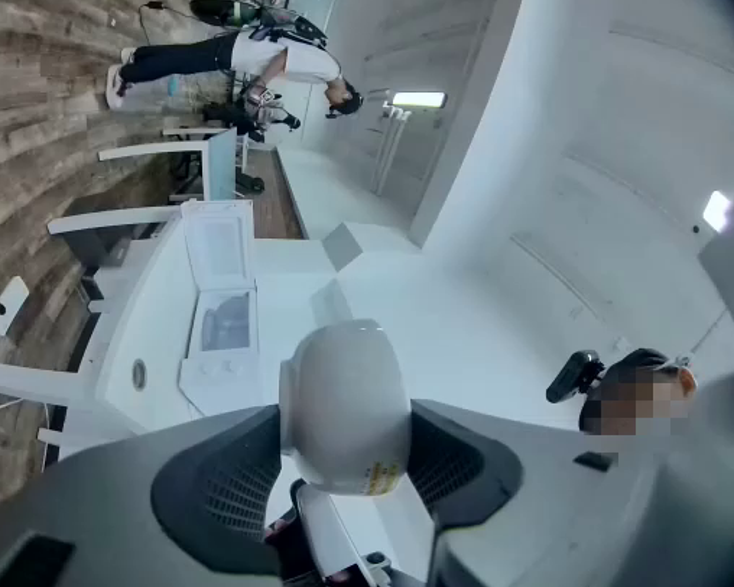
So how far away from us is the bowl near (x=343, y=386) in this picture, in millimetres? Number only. 94
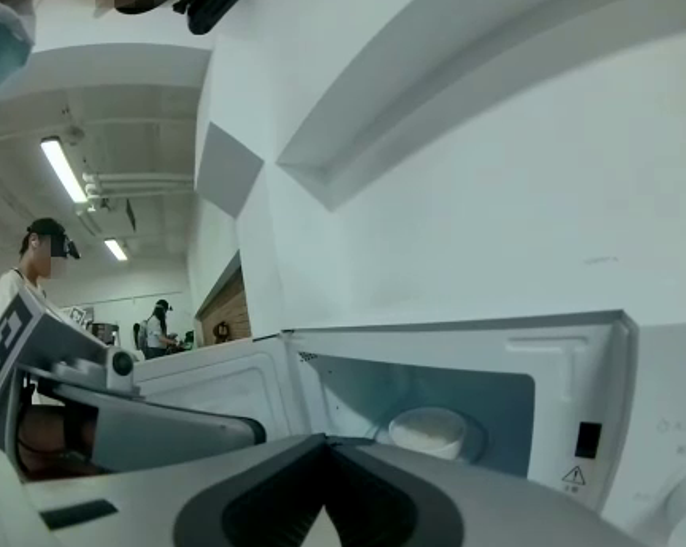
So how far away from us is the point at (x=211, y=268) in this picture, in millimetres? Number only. 1856
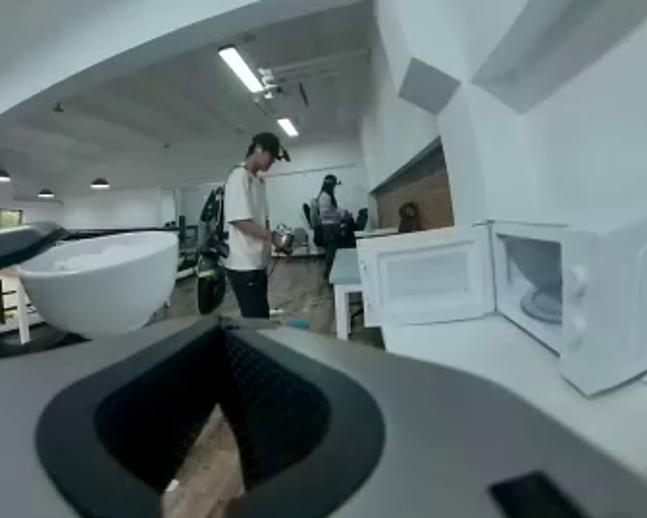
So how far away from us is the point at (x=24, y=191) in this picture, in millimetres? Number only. 3498
